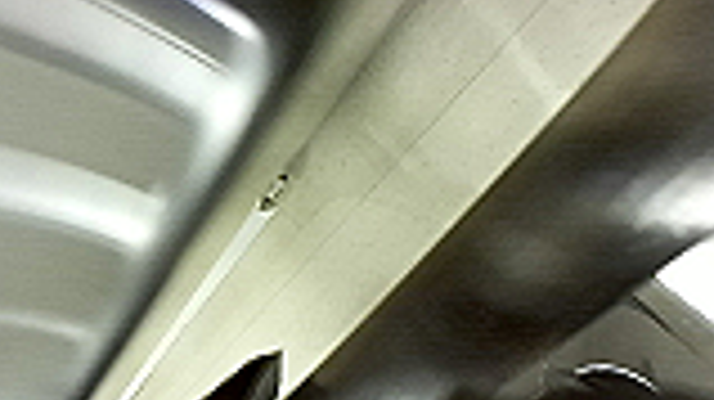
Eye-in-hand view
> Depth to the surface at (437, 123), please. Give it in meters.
~0.726 m
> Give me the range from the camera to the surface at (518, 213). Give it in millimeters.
~190 mm
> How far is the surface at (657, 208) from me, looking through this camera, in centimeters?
~16.8 cm
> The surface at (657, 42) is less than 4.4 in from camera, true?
no
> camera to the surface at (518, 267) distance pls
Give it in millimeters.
~194 mm
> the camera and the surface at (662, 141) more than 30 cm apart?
no
